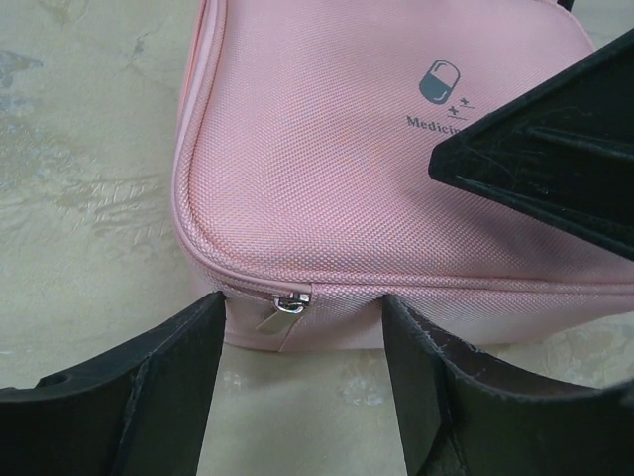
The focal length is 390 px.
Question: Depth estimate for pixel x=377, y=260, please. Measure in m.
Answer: around 0.139 metres

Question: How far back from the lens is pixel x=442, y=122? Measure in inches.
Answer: around 7.3 inches

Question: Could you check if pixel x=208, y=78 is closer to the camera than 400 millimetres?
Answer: yes

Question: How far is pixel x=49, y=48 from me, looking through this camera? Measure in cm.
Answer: around 27.5 centimetres

